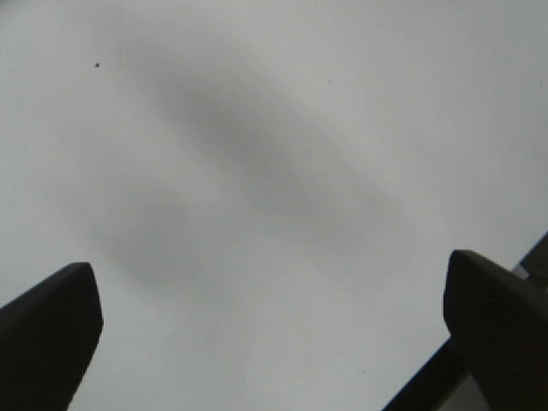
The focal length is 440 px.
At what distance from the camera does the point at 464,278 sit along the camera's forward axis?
4.41 inches

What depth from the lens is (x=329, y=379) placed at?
252mm

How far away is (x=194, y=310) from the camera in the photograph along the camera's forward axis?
245mm

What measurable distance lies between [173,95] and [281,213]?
0.092 metres

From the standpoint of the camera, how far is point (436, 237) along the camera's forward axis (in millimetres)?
266

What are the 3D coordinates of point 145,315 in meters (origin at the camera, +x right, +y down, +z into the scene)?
(-0.070, 0.060, 0.242)

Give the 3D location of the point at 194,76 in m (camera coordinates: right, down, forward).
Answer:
(-0.046, -0.075, 0.251)

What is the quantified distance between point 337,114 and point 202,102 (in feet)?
0.264

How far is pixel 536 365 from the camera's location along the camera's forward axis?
3.41 inches

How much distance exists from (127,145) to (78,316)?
0.497 feet

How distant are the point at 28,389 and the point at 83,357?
0.022 metres

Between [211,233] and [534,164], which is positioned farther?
[534,164]

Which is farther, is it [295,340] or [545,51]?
[545,51]

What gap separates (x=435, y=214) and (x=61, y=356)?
0.725ft

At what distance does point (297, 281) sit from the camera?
9.96 inches

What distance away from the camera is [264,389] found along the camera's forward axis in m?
0.247

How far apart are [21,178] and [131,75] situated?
0.081 meters

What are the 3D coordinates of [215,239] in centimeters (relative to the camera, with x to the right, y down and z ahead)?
(-3.3, 1.9, 24.8)

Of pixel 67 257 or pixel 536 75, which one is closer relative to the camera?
pixel 67 257

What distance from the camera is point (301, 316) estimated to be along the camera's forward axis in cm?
25.3

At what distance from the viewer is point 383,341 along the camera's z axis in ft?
0.847
